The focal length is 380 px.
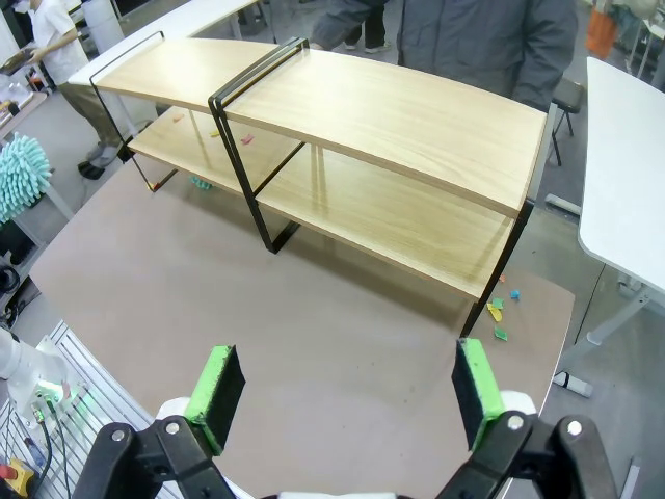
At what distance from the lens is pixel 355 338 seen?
0.634 m

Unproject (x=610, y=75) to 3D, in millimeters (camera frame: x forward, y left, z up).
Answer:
(1091, -1125, 734)

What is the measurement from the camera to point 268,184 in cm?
63.8

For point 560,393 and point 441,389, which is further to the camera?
point 560,393

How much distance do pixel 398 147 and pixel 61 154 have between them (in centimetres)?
349.6

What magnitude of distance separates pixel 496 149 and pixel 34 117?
501.6 cm

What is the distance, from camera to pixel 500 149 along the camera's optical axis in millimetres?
386

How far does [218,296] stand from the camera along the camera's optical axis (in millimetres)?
704

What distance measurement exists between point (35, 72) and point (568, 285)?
5834 mm

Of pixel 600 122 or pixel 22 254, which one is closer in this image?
pixel 600 122

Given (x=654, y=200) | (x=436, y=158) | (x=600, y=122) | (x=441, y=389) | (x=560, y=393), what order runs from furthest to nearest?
(x=560, y=393) > (x=600, y=122) > (x=654, y=200) > (x=441, y=389) > (x=436, y=158)

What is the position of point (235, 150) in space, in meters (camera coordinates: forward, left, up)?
(0.529, 0.145, 0.158)

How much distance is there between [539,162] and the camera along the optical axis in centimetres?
37.0

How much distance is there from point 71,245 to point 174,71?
1.883 feet

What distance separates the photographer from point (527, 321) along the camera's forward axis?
61.4 centimetres

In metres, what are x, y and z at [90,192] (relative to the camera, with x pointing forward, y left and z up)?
(2.306, 1.762, 0.463)

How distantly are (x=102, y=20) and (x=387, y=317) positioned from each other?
13.881ft

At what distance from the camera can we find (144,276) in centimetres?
74.8

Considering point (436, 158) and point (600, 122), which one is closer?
point (436, 158)

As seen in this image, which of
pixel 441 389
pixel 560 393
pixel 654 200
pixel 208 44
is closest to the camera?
pixel 441 389

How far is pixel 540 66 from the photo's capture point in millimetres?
612

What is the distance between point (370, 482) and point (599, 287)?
1505 mm

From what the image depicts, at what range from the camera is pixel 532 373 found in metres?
0.560
